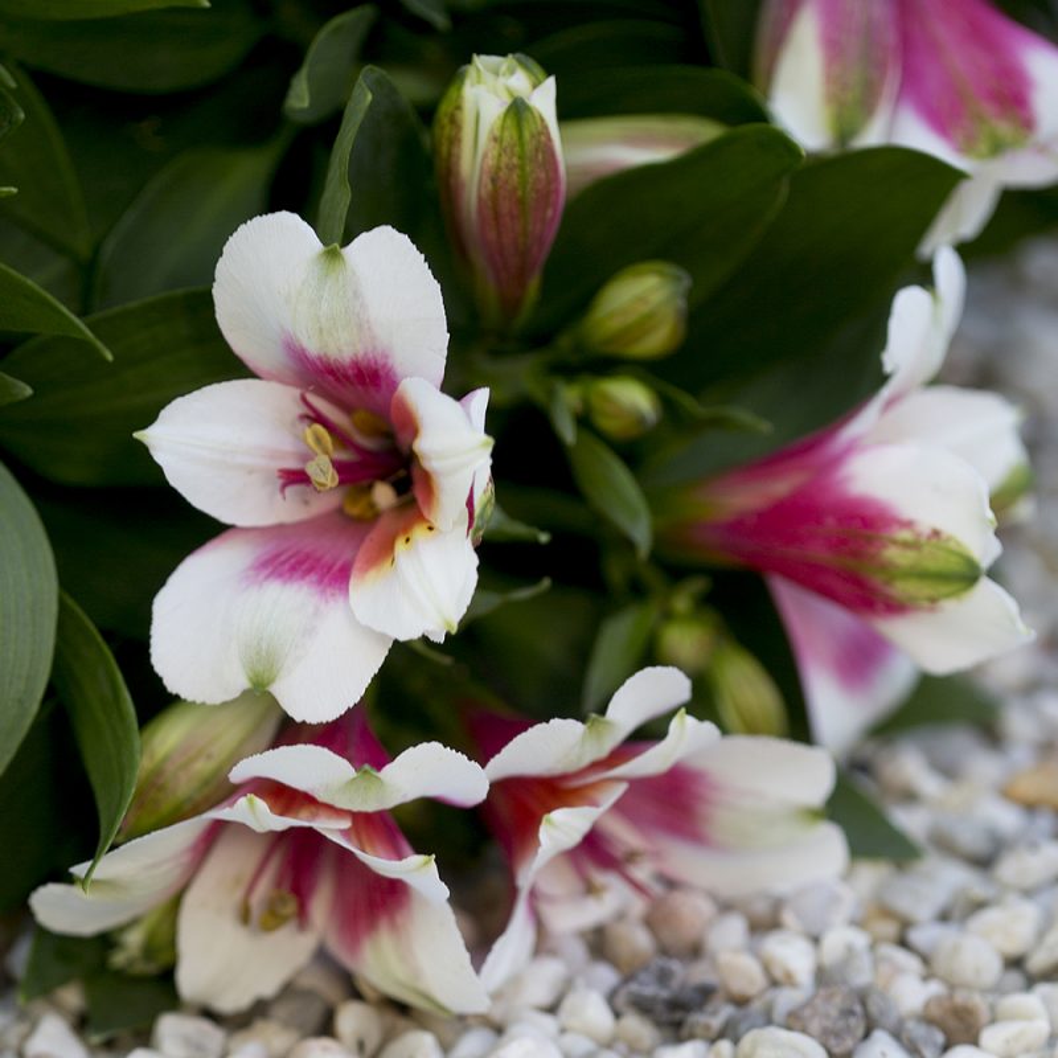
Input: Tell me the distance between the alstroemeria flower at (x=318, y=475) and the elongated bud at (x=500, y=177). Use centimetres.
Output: Roughly 4.5 cm
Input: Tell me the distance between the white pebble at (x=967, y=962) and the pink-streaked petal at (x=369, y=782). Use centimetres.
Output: Roughly 9.6 cm
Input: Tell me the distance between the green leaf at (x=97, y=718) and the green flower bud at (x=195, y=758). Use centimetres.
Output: Roughly 1.4 cm
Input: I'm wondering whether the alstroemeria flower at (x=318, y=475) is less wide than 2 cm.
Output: No
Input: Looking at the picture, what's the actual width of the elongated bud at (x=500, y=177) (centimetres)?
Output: Roughly 1.6 cm
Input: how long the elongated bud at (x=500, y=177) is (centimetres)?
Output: Roughly 3.5 cm
